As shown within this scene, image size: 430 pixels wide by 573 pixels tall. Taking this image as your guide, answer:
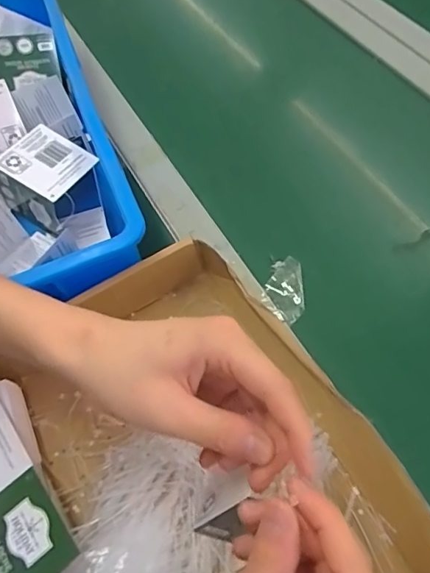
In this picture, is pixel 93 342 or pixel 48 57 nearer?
pixel 93 342

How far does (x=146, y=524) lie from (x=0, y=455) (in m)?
0.108

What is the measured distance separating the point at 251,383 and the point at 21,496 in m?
0.181

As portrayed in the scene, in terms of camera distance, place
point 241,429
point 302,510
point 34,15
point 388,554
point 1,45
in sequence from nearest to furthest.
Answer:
1. point 302,510
2. point 241,429
3. point 388,554
4. point 1,45
5. point 34,15

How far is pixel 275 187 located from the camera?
1211mm

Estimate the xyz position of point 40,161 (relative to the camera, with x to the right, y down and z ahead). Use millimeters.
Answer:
(-159, -117, 447)

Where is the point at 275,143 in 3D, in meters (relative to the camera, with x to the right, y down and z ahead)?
(0.152, -0.359, 1.173)

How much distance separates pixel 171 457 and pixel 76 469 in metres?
0.078

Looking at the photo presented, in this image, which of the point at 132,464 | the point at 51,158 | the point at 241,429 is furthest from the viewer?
the point at 51,158

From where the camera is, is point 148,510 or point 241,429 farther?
point 148,510

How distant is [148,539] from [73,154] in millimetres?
325

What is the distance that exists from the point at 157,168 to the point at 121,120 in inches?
3.60

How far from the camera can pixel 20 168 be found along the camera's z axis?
442mm

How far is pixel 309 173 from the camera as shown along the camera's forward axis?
3.666 feet

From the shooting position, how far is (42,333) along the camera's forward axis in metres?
0.283

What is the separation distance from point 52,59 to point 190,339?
1.313 ft

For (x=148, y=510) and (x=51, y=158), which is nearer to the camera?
(x=148, y=510)

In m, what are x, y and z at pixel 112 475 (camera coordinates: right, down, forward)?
(-0.072, 0.133, 0.368)

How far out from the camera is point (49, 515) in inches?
12.70

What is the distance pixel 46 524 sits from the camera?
12.63 inches

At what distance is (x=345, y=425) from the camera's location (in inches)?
13.72

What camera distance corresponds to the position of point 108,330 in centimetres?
28.5

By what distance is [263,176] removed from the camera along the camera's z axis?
121.8 centimetres
